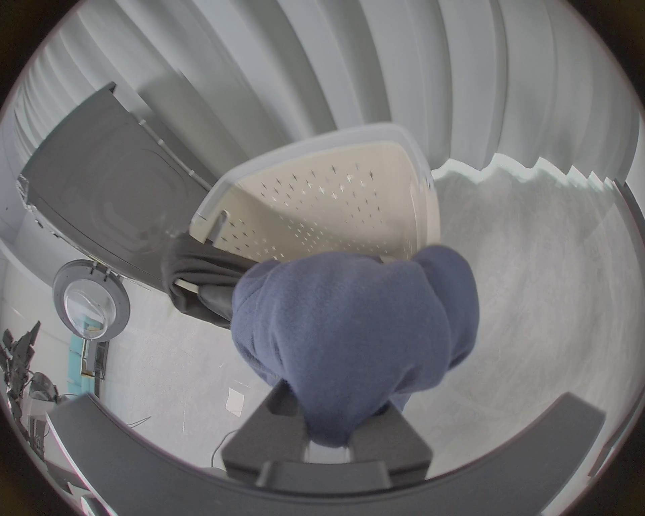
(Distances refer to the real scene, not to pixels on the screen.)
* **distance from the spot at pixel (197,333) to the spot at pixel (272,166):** 76.3 centimeters
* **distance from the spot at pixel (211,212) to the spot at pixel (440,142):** 69.4 centimeters
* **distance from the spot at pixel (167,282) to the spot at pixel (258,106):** 59.7 centimeters
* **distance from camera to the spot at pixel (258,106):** 45.3 centimeters
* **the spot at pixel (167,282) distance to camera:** 20.3 centimeters
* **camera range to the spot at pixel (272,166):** 30.0 centimeters
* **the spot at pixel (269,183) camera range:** 33.4 centimeters
